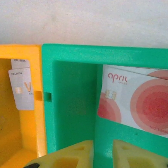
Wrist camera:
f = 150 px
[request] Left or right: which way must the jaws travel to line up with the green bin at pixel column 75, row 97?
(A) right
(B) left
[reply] B
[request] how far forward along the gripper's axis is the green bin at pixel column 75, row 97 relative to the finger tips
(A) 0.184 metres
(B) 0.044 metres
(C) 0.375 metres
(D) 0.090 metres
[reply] B
